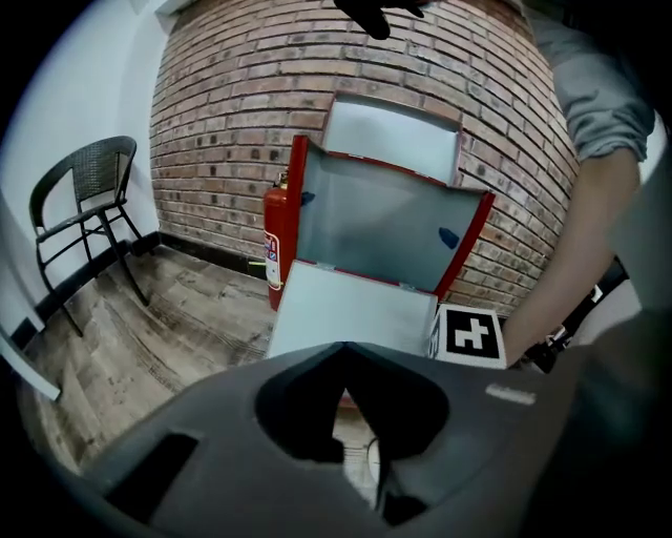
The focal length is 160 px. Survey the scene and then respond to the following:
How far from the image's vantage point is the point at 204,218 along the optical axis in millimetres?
581

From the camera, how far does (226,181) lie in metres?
0.48

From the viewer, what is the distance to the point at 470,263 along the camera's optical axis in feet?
1.65

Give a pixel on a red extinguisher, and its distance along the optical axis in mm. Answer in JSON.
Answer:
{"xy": [276, 236], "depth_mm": 392}

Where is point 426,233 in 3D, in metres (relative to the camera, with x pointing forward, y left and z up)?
(0.400, -0.245, 0.093)

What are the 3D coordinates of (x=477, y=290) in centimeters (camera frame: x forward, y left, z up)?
(55.5, -60.5, -10.2)

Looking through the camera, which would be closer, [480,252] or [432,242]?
[432,242]

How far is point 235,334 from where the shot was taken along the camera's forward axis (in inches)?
17.53

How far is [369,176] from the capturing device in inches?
14.28

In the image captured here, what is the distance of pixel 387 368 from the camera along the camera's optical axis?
0.234ft

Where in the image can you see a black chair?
(90,205)

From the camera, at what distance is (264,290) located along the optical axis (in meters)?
0.64

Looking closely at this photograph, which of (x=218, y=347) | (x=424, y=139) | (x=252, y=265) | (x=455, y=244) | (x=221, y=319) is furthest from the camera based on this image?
(x=252, y=265)

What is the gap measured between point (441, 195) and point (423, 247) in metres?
0.15

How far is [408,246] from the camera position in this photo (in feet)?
1.41

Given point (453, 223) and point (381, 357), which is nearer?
point (381, 357)

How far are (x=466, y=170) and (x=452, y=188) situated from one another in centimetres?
17.4

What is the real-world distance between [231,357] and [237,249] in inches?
17.93

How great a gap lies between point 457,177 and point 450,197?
15.4 centimetres
